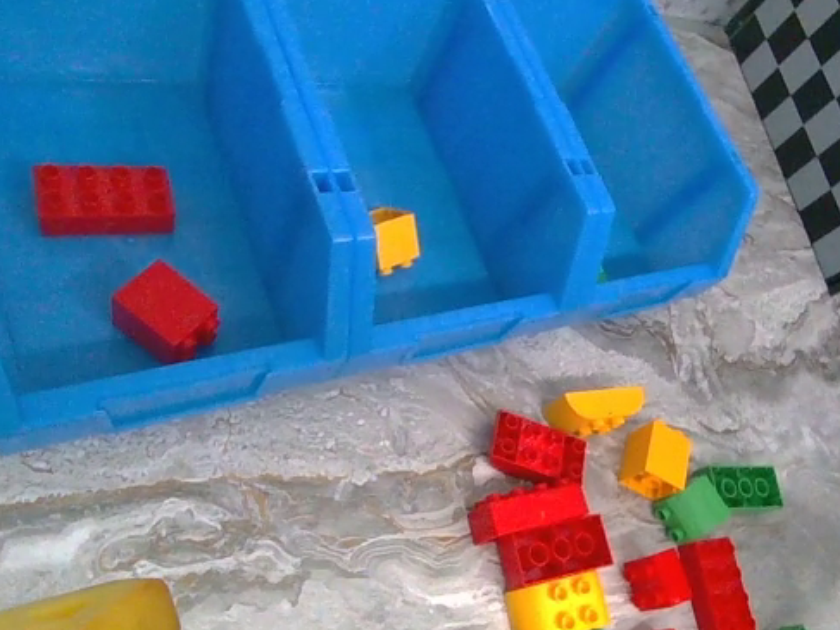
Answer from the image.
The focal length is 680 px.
### To get the red lego at (161,311) out of the picture by the longest sideways route, do I slide it left or right?
right

### Which side of the image centre is crowded by the red lego at (161,311), left or right?
left

